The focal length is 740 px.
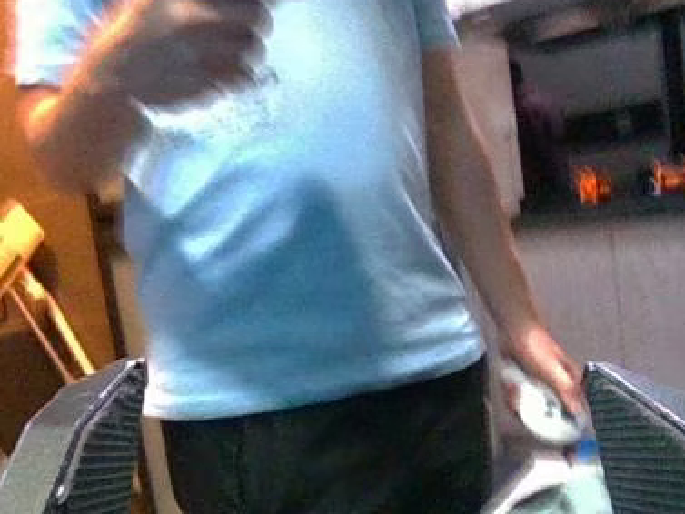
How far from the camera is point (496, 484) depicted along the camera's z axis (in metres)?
0.81

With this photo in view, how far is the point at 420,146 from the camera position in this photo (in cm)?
76.9

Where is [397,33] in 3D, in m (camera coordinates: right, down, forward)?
(0.053, -0.219, 0.734)

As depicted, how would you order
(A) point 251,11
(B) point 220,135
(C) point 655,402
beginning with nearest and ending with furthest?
(C) point 655,402 < (A) point 251,11 < (B) point 220,135

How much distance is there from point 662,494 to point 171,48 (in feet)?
1.46

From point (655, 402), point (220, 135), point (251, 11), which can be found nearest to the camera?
point (655, 402)

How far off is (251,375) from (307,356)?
53 mm

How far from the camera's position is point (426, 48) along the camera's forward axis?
804mm

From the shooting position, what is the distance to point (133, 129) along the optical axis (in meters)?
0.58

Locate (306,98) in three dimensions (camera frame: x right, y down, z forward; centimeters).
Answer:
(-3.3, -14.0, 66.0)

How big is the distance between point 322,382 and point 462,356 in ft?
0.55

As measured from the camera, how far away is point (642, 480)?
0.10 metres

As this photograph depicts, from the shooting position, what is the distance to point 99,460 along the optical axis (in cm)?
8.6

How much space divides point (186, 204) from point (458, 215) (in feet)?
1.10

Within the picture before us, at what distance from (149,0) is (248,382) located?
0.34 metres

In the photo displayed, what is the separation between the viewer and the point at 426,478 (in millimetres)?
718

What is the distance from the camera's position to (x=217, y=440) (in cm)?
65.8

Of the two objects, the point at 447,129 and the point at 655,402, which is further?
the point at 447,129

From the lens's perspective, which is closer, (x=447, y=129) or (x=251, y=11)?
(x=251, y=11)

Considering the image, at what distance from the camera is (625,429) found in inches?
4.16

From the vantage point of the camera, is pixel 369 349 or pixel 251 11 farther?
pixel 369 349

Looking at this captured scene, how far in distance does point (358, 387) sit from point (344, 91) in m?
0.27

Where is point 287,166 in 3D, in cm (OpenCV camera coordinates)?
(-4.8, -8.0, 64.9)
